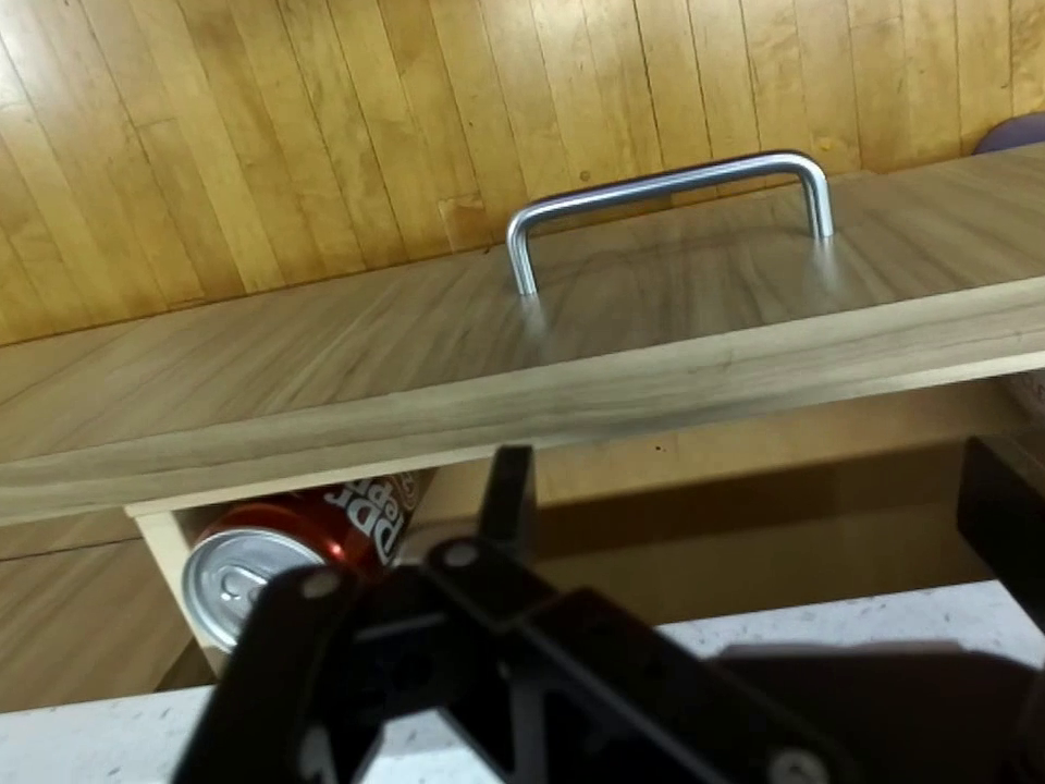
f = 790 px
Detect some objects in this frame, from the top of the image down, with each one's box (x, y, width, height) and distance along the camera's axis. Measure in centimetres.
- wooden drawer: [137, 381, 888, 242], 34.0 cm
- red soda can: [182, 470, 251, 182], 26.3 cm

